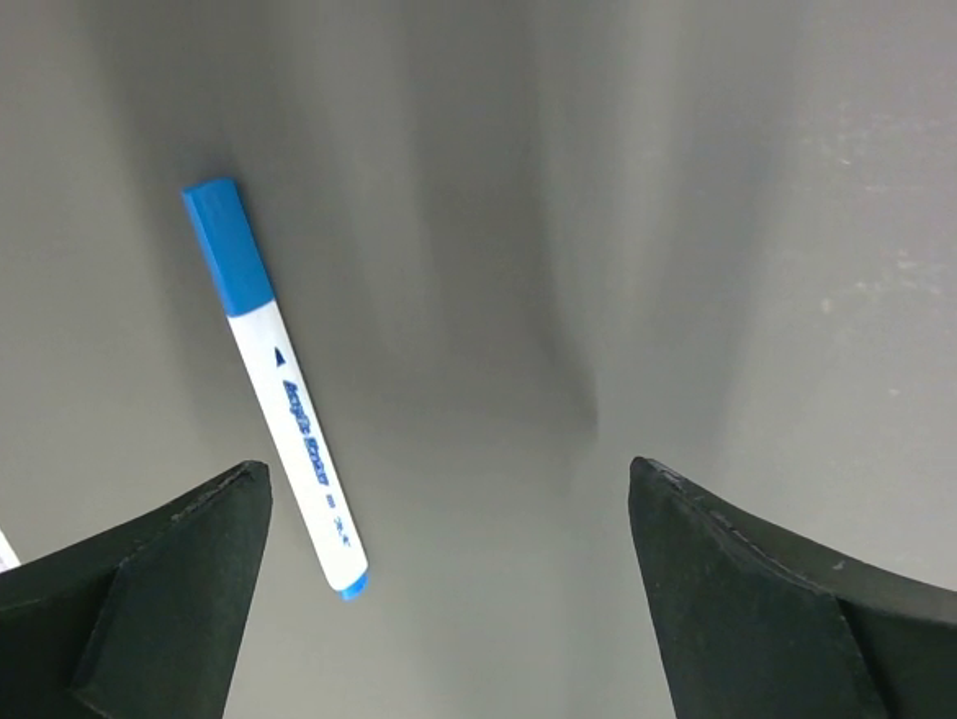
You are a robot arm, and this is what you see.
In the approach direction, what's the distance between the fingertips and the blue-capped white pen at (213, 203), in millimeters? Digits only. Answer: 43
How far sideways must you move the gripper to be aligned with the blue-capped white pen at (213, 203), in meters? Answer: 0.053 left
